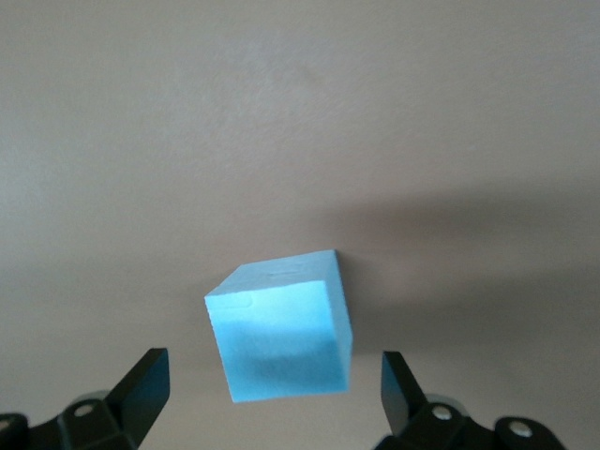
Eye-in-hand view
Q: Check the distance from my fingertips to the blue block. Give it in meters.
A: 0.021
